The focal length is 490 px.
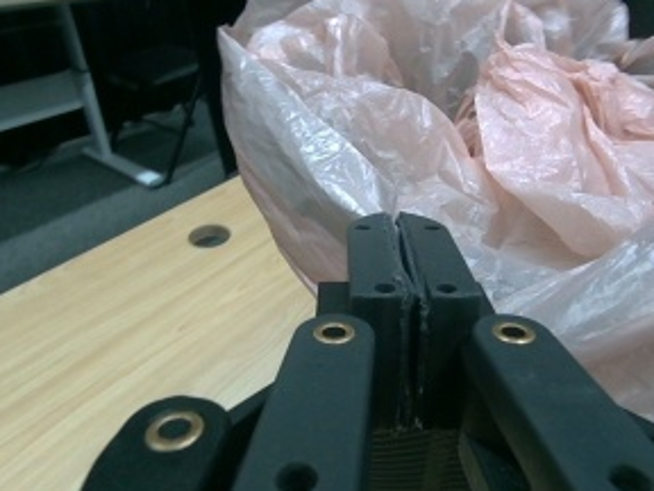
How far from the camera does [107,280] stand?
0.530 meters

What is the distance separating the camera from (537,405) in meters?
0.058

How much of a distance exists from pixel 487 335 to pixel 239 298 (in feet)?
1.477

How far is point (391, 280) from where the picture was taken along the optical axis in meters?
0.087

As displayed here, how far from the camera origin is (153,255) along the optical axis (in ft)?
1.862

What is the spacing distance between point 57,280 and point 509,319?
1.800ft

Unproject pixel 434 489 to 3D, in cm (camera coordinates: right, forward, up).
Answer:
(2.1, 9.4, -4.8)

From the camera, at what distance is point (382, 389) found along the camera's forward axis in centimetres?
8.7

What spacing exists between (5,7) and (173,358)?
55.81 inches

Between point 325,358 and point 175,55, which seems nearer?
point 325,358

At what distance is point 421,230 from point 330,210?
0.043 meters

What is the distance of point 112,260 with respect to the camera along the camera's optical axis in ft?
1.836

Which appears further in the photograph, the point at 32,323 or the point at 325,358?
the point at 32,323

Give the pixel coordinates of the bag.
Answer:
(557, 148)

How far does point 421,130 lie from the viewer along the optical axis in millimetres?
182

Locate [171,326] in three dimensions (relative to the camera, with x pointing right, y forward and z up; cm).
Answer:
(-14.7, 47.7, -7.7)

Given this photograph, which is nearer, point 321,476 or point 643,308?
point 321,476

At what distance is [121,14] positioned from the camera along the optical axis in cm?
203.8
